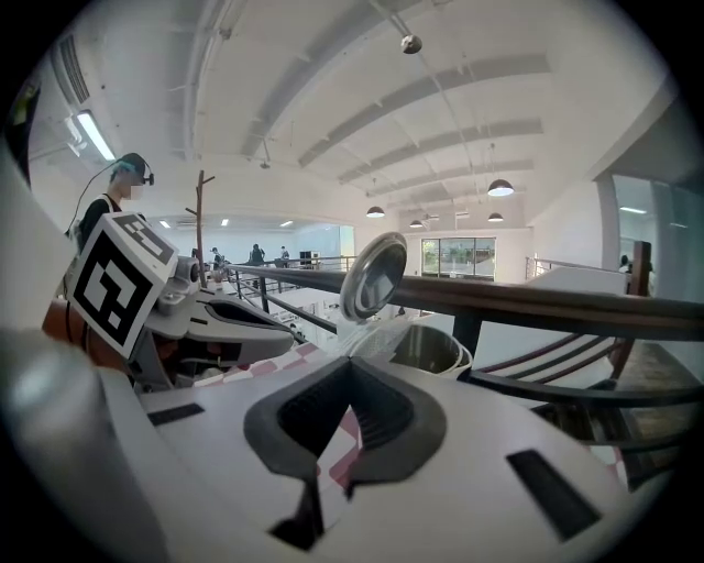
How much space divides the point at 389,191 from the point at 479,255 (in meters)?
3.86

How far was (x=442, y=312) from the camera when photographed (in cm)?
35.6

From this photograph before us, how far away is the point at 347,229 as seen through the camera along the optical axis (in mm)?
5734

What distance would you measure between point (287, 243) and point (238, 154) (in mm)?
2965

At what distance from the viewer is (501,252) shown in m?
4.51

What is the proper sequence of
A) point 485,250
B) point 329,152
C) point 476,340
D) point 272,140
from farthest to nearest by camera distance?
point 485,250 > point 329,152 > point 272,140 > point 476,340

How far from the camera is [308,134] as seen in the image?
9.444ft

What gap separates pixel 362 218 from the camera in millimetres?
5799

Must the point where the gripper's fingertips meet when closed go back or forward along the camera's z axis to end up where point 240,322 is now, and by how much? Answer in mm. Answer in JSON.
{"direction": "forward", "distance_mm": 29}

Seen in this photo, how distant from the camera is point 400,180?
4.98 m

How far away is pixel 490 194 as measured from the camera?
7.913ft

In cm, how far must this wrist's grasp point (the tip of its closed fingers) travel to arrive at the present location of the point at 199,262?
123.4

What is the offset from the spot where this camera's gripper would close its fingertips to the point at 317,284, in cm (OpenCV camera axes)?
(-14.4, -2.6, 56.9)

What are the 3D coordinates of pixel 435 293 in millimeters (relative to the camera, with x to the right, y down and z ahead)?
(187, 36, 358)

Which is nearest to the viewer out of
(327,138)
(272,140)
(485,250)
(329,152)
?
(272,140)

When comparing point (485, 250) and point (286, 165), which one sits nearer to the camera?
point (286, 165)

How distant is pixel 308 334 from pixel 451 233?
5988 mm

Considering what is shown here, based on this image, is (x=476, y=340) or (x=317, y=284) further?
(x=317, y=284)

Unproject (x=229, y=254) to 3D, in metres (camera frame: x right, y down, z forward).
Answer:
(-3.698, -0.687, 4.225)

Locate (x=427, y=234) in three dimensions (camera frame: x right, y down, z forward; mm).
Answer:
(2824, -1647, 5938)

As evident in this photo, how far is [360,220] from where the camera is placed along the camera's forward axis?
18.934 feet

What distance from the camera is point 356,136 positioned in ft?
9.98

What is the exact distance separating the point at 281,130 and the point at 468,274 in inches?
270.01

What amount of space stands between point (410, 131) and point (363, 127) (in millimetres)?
1097

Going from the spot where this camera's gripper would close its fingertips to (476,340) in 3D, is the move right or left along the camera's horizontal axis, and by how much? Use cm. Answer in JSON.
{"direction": "right", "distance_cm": 28.8}

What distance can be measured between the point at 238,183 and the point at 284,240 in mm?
2273

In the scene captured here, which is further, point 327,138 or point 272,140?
point 327,138
